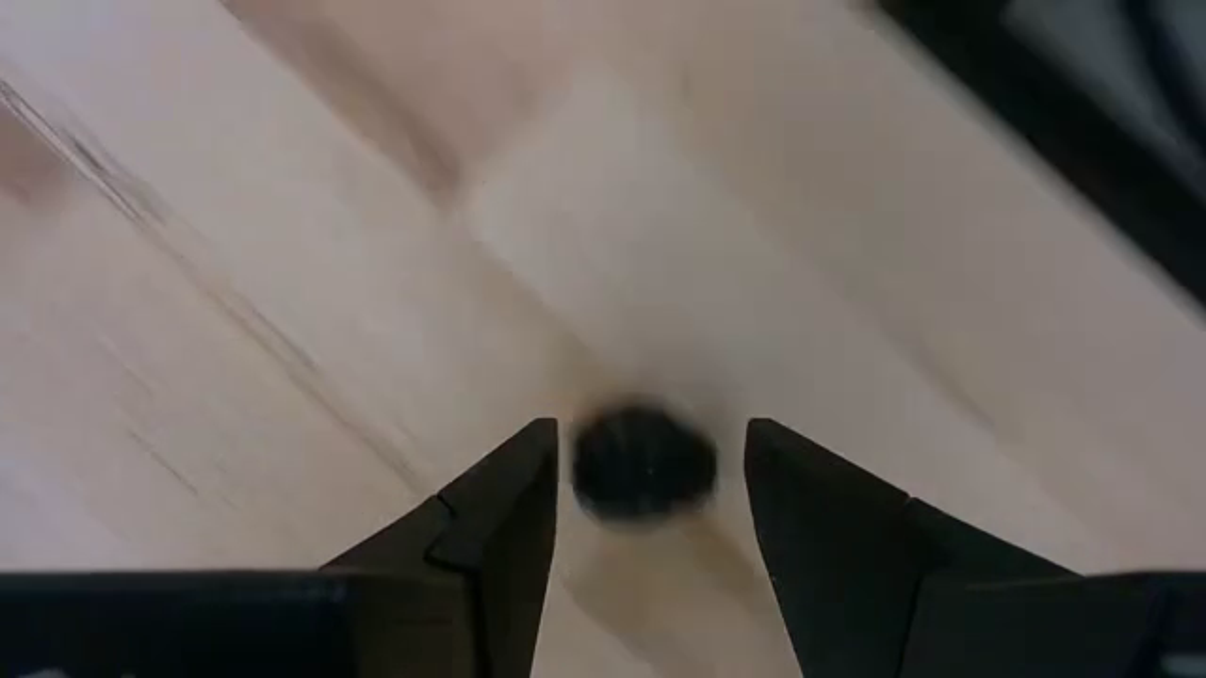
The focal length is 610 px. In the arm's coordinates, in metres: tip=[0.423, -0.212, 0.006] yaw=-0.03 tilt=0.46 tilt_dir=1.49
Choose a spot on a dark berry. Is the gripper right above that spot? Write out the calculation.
Dark berry: at (643, 462)
Going straight down, the gripper lands at: (662, 450)
Offset right in the image ~ -0.004 m
Offset up in the image ~ -0.002 m
Image right, in the arm's axes = (cos(yaw), sin(yaw)) = (cos(-0.03), sin(-0.03)) = (1.000, -0.030)
Image up, in the arm's axes = (-sin(yaw), cos(yaw)) = (0.030, 1.000)
Move = offset right * image right + offset up * image up = -0.004 * (1.000, -0.030) + (-0.002) * (0.030, 1.000) = (-0.004, -0.002) m
New position = tip + move = (0.423, -0.212) + (-0.004, -0.002) = (0.419, -0.214) m
Length of the move = sqrt((-0.004)**2 + (-0.002)**2) = 0.004 m
Lined up (within 0.02 m)? 0.004 < 0.02, so yes
